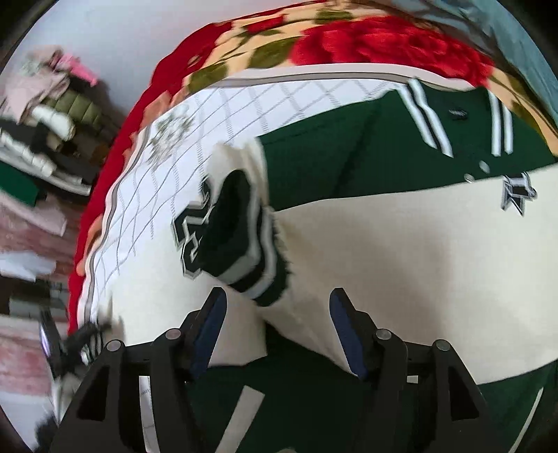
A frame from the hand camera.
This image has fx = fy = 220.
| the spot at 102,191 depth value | 42.1 cm. |
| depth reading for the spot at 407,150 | 19.2 cm. |
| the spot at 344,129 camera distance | 21.8 cm. |
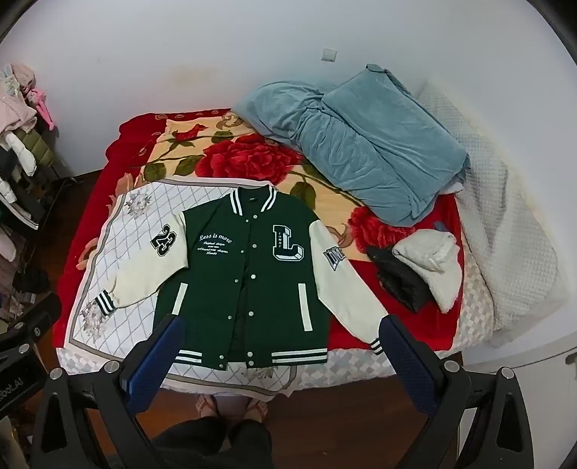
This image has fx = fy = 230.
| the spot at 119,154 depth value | 106.6 cm. |
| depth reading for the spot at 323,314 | 74.7 cm. |
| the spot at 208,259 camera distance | 81.1 cm. |
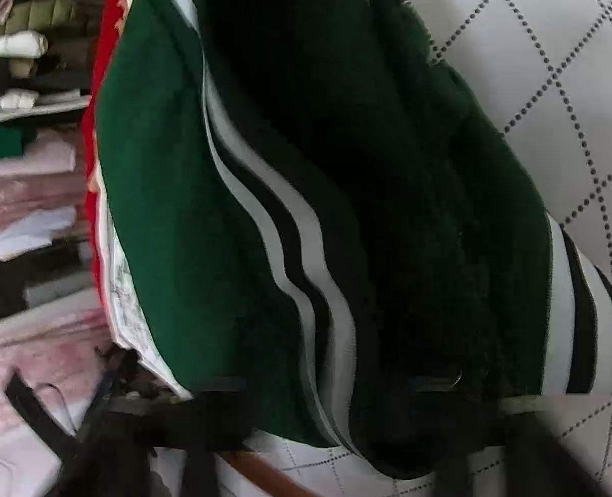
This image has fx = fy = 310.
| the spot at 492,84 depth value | 12.0 cm. |
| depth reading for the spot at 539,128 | 11.0 cm. |
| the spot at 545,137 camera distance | 10.9 cm. |
